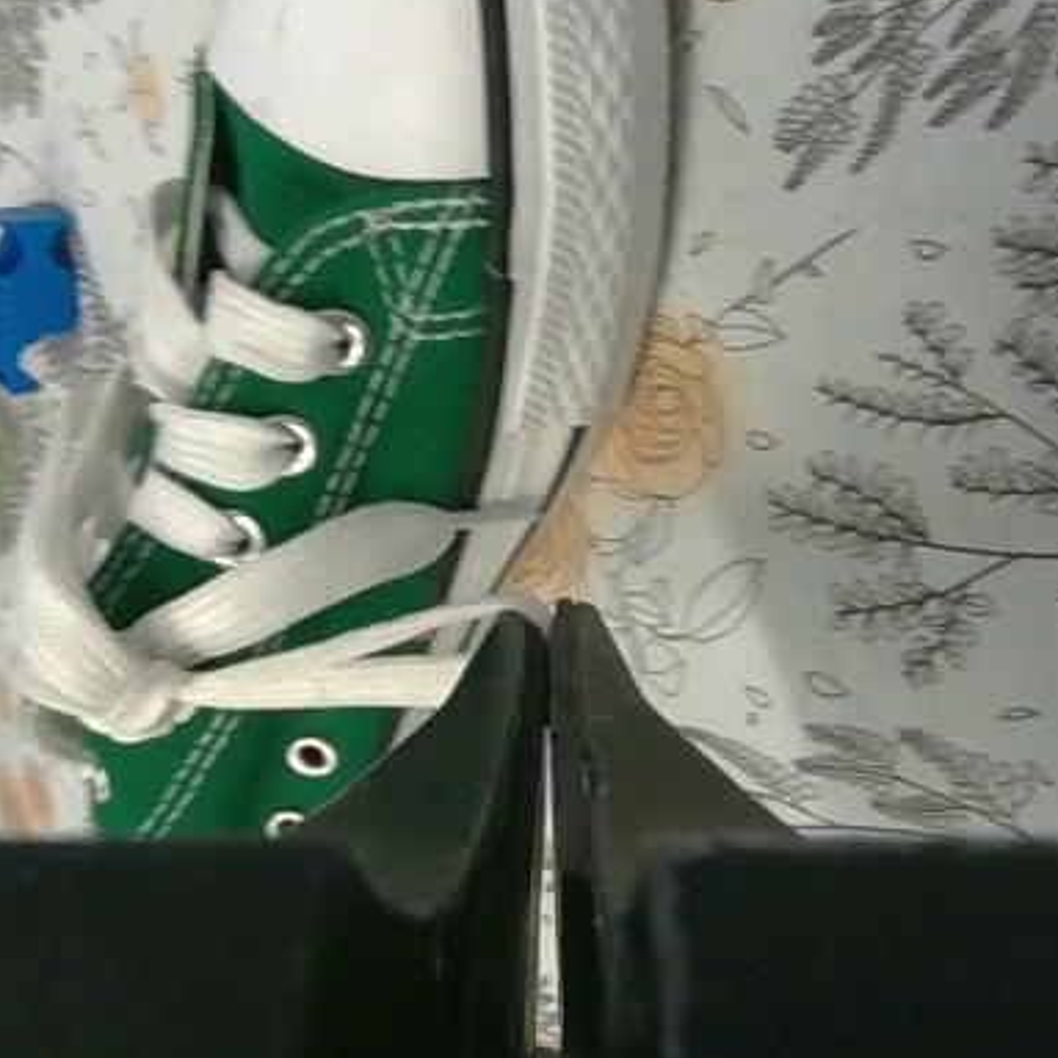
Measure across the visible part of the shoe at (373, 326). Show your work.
Real size ≈ 6.9 cm
Edge pixels: (177, 254), (605, 411)
Size in the image = √((605 - 177)² + (411 - 254)²) = 456 px
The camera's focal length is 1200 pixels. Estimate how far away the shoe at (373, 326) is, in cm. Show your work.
Distance = focal length × real size / size in the image = 1200 × 6.9 / 456 = 18.2 cm
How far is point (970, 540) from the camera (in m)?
0.154
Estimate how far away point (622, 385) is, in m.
0.187
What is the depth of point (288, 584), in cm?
17.8
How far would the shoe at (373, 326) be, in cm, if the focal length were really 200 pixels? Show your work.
Distance = focal length × real size / size in the image = 200 × 6.9 / 456 = 3.0 cm
